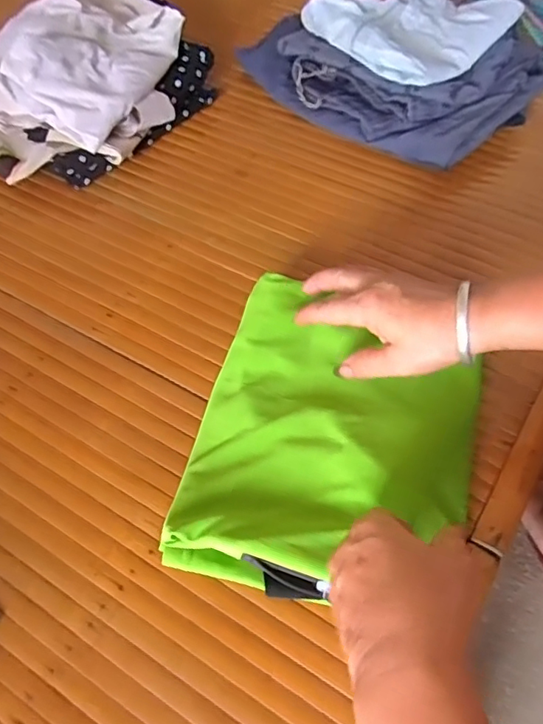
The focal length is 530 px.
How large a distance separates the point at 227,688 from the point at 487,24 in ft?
2.306

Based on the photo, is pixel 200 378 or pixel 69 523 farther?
pixel 200 378

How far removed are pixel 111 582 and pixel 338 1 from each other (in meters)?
0.660

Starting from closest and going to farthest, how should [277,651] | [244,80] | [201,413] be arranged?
[277,651]
[201,413]
[244,80]

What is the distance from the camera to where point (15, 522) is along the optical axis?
38.1cm

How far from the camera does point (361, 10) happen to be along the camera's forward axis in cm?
66.0

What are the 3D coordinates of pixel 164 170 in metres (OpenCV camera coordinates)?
(-0.119, -0.205, 0.627)

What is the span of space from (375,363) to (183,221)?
29.3 cm

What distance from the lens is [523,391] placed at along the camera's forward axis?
0.444 metres

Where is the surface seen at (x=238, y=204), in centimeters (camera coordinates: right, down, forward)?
(-3.5, -15.9, 58.8)

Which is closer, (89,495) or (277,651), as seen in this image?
(277,651)

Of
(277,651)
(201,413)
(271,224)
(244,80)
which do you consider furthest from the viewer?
(244,80)

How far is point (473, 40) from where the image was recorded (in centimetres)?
63.4

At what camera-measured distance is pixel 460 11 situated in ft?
2.186

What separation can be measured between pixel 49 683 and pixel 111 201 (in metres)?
0.472

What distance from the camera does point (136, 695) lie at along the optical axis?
12.27 inches

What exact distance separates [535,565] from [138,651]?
1.814 feet

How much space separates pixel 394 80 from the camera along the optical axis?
2.034 ft

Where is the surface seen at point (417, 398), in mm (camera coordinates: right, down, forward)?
(112, 31, 406)

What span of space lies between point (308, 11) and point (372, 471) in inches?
22.31

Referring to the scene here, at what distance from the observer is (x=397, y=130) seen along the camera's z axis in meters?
0.614

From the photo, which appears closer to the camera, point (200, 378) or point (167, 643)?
point (167, 643)

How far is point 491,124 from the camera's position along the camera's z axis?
2.024ft
